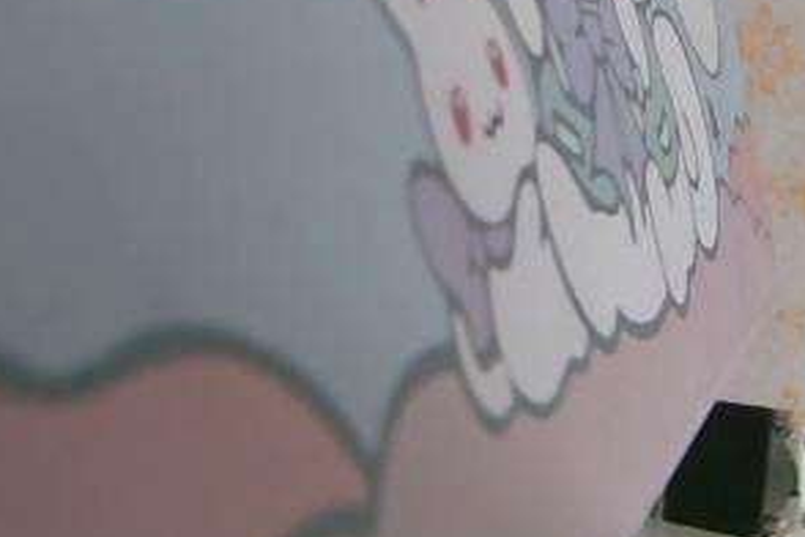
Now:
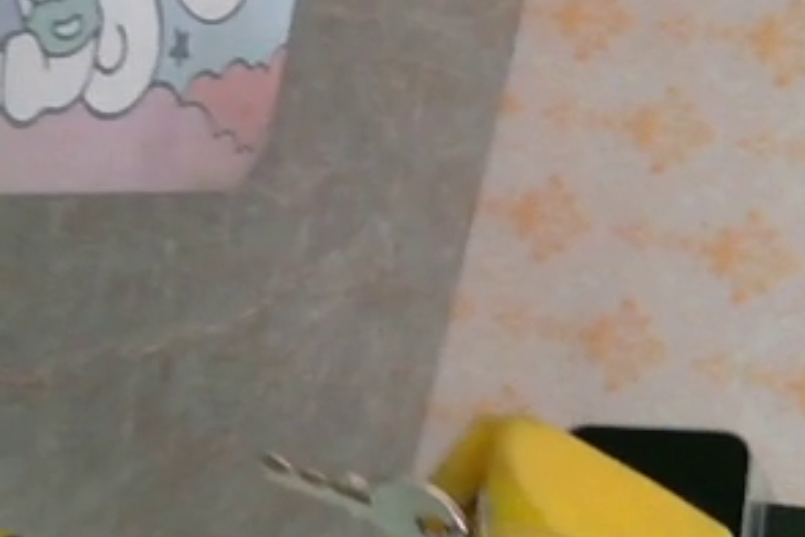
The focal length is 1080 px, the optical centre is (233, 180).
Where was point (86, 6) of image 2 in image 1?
moved
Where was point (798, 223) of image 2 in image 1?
out of view
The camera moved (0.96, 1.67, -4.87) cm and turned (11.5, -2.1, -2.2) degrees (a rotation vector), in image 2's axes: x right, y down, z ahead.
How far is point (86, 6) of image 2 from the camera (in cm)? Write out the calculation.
In image 1: it moved, so can't triangulate
Estimated depth ≈ 13.8 cm
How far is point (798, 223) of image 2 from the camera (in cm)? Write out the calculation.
In image 1: out of view, so can't triangulate
Estimated depth ≈ 65.6 cm
